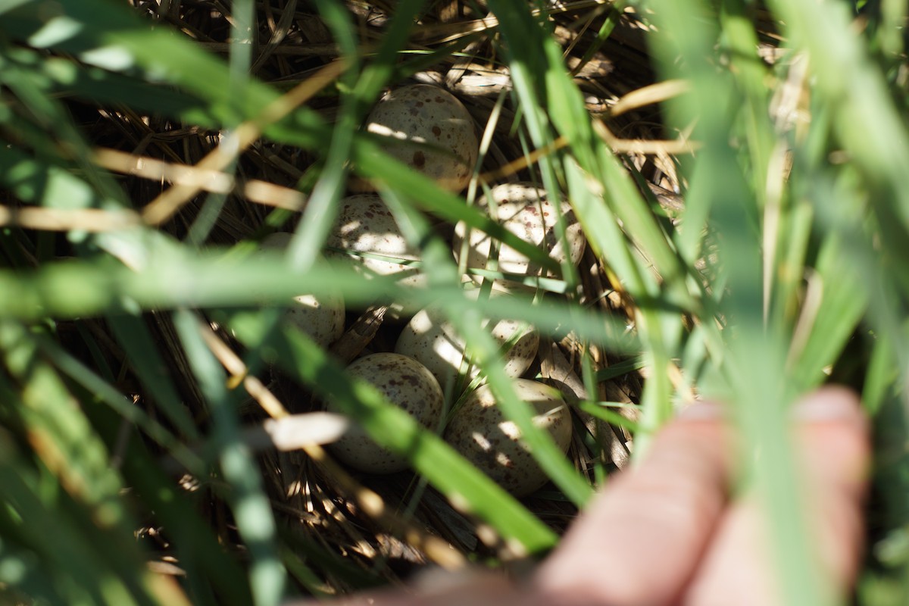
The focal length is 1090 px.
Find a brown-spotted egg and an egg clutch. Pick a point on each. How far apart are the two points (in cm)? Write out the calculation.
Brown-spotted egg: pixel (451, 342), depth ~ 30.7 cm
Egg clutch: pixel (429, 332), depth ~ 31.0 cm
Offset across the image ~ 0.7 cm
Depth offset = 31.0 - 30.7 = 0.3 cm
Distance = sqrt(offset across the image**2 + depth offset**2) = sqrt(0.7**2 + 0.3**2) = 0.8 cm
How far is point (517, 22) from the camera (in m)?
0.23
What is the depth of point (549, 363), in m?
0.32
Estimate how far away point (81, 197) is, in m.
0.20
